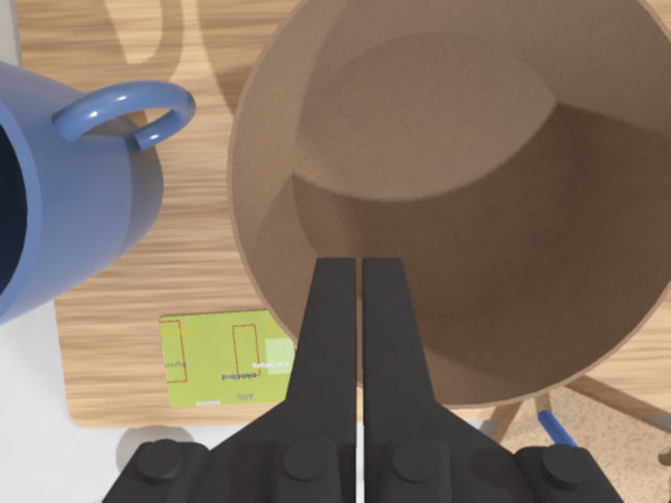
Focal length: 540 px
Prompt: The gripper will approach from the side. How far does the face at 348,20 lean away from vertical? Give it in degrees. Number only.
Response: 12

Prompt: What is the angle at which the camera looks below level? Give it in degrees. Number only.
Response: 80

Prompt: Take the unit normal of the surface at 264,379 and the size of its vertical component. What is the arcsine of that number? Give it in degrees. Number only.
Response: 90

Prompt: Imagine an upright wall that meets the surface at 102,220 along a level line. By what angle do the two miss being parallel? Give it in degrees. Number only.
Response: 2

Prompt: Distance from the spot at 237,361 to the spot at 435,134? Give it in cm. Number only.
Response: 16.4

